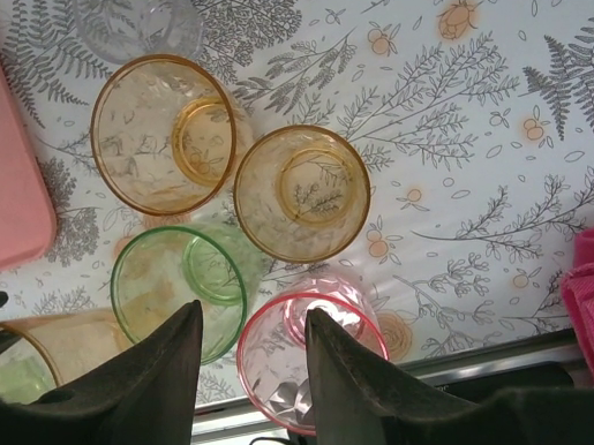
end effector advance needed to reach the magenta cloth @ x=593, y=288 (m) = 0.062
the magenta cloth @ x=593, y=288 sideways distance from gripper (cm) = 18.1 right
